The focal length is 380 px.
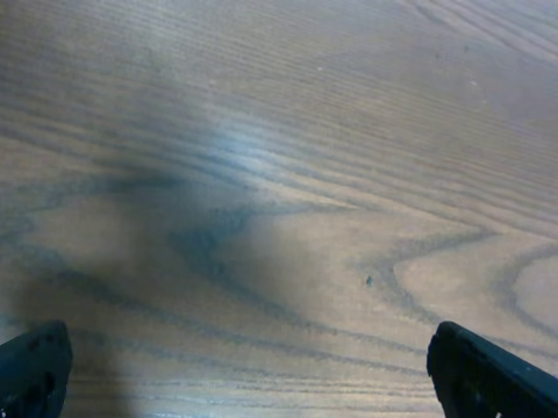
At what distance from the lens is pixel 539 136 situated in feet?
1.098

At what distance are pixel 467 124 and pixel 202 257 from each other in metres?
0.234

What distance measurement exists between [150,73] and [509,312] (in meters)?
0.269

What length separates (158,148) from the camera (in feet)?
0.618

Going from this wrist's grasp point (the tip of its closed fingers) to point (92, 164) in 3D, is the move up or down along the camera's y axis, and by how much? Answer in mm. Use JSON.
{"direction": "up", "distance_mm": 55}

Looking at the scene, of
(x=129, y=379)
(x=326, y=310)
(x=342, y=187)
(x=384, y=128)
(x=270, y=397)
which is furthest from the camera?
(x=384, y=128)

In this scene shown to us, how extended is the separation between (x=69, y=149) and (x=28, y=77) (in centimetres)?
4.2

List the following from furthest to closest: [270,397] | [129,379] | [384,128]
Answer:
[384,128], [270,397], [129,379]

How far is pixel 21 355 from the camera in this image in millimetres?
77

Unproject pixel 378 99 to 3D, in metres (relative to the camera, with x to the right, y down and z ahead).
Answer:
(0.068, -0.076, 0.268)

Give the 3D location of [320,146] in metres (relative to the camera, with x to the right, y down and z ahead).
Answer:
(0.024, -0.038, 0.233)

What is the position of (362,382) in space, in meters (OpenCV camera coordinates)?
(0.043, 0.091, 0.201)

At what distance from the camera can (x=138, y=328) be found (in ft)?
0.528

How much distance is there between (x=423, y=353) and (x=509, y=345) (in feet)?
0.231

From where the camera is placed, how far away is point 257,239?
19.7 centimetres

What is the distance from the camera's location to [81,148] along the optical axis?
6.78 inches

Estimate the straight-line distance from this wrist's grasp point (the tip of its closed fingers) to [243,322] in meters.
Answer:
0.090

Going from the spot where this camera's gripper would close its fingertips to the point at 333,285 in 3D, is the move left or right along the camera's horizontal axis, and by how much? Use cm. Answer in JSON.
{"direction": "right", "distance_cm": 3.8}

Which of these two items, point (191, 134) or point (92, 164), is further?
point (191, 134)

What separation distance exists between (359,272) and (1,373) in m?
0.179

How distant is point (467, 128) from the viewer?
0.984 feet

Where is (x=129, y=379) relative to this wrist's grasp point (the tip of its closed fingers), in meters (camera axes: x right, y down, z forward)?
(-0.054, 0.038, 0.059)

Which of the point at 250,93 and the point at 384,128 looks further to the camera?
the point at 384,128

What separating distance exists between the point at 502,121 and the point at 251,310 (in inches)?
10.45

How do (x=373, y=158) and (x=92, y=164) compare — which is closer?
(x=92, y=164)

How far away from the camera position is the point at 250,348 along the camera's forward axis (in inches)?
7.08

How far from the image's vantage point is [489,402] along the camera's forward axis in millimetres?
77
